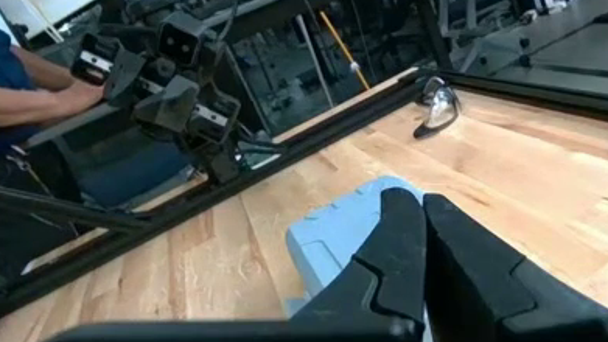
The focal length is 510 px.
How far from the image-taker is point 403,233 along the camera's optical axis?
8.3 cm

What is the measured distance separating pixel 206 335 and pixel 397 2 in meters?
2.99

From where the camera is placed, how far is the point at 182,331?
1.45 inches

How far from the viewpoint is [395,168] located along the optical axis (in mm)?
590

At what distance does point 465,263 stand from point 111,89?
53.3cm

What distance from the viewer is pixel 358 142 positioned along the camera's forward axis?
0.73 m

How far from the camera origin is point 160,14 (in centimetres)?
62.9

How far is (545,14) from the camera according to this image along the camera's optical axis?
3451 mm

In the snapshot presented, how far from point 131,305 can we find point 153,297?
1.00 inches

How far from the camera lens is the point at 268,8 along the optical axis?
1.54m

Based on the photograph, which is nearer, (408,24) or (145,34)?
(145,34)

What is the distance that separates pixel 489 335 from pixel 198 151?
69.2 centimetres

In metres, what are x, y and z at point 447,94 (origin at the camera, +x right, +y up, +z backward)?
(0.201, 0.107, -0.680)

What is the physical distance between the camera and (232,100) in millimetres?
598

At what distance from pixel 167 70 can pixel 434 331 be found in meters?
0.55

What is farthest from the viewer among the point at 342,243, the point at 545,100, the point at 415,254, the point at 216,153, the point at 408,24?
the point at 408,24

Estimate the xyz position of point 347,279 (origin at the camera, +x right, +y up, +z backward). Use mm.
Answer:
(6, -15, -69)

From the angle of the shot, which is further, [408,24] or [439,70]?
[408,24]

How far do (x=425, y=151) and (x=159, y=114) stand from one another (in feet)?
0.99

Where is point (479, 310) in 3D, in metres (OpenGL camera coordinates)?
(0.023, -0.018, -0.064)

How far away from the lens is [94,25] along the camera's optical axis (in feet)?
1.90

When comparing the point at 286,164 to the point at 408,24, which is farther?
the point at 408,24

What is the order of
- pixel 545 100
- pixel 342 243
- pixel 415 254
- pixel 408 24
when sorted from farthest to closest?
pixel 408 24 > pixel 545 100 > pixel 342 243 > pixel 415 254
